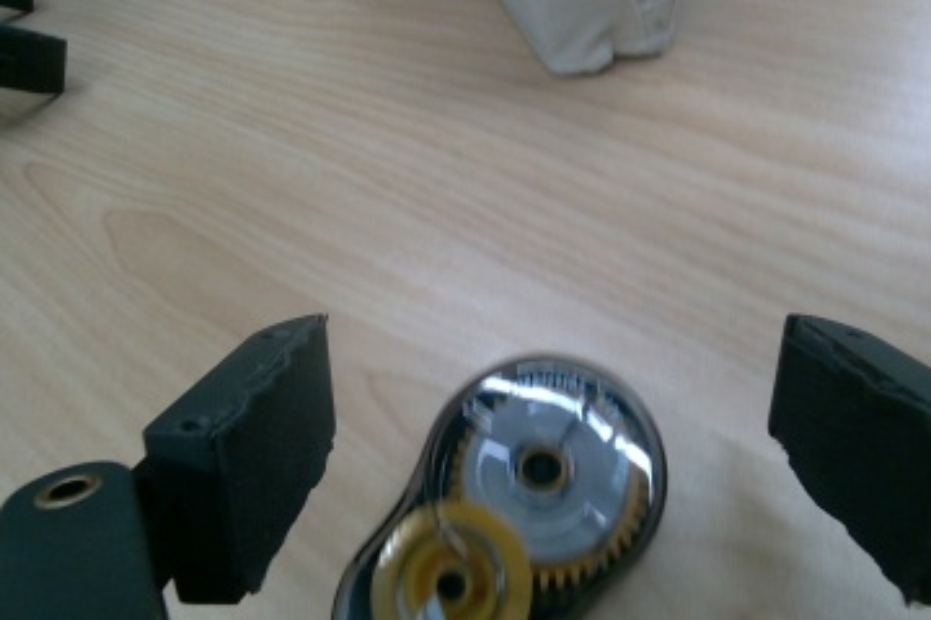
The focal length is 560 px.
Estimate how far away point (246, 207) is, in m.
0.185
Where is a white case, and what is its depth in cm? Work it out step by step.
Position in the image: (590, 32)
Edge pixels: (526, 37), (673, 37)
Apparent span = 673 - 526 = 147 px
Real span ≈ 4.9 cm
Depth = focal length · real span / apparent span = 560 · 4.9 / 147 = 18.7 cm
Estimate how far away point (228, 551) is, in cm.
6.4
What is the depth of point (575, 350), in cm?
13.9
